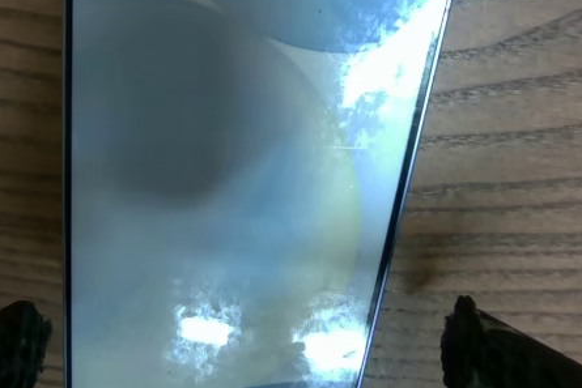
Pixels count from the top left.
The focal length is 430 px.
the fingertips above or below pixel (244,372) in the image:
above
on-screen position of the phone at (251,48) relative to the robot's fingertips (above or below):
above
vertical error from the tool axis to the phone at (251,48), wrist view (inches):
up: 2.3
